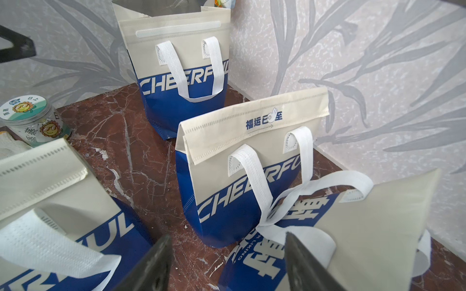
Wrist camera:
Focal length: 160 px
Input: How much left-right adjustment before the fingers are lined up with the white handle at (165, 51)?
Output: 4.4 inches left
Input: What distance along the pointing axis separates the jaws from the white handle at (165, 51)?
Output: 10.4 inches
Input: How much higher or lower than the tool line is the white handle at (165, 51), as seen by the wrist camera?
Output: 3.9 inches up
